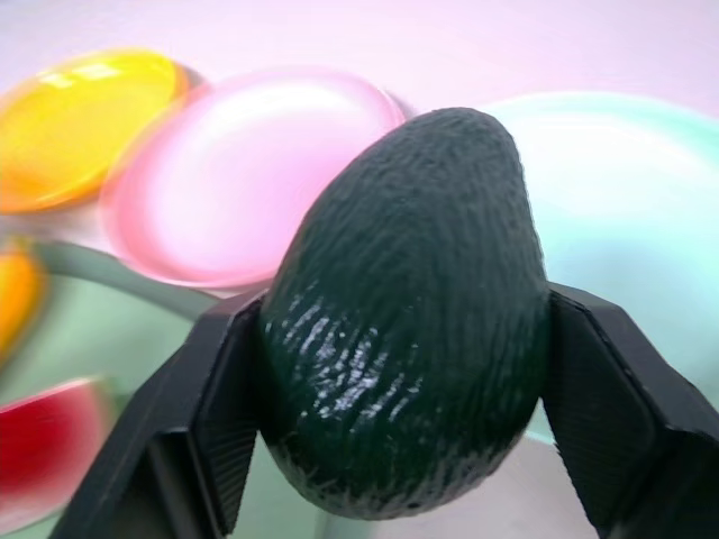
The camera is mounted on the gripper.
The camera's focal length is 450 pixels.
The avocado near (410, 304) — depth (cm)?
6.9 cm.

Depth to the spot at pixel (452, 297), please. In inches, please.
2.7 in.

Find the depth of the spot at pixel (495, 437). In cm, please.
7.1 cm.

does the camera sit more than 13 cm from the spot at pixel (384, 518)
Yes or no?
No.

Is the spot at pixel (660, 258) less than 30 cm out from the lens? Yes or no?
Yes.

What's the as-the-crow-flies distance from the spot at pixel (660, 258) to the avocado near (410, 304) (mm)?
186 mm.

